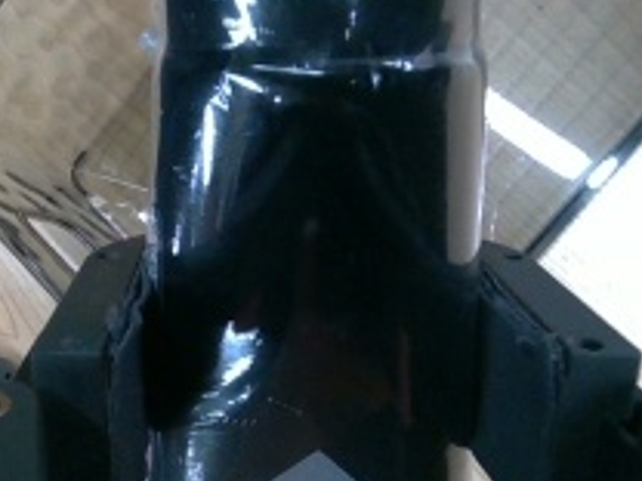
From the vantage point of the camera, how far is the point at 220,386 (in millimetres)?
79

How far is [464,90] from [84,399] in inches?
2.13

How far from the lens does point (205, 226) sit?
7.7cm

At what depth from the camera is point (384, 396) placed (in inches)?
3.14

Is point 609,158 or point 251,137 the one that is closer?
point 251,137

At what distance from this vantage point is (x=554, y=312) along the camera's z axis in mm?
82

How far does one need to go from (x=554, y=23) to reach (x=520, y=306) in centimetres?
15.8

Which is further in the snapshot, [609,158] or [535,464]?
[609,158]

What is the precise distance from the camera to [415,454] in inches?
3.20

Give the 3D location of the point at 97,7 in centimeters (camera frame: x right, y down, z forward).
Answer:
(-7.3, -7.6, 21.2)

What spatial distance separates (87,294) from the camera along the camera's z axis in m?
0.08

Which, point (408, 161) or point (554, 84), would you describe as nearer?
point (408, 161)

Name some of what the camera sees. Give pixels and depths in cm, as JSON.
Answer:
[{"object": "packet", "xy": [310, 189], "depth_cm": 7.6}, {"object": "bin", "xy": [23, 97], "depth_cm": 21.2}]

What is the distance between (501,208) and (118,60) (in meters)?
0.14

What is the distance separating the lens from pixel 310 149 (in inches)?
2.95

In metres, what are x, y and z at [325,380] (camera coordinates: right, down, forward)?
(0.000, 0.016, 0.079)

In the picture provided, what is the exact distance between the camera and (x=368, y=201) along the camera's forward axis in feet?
0.25
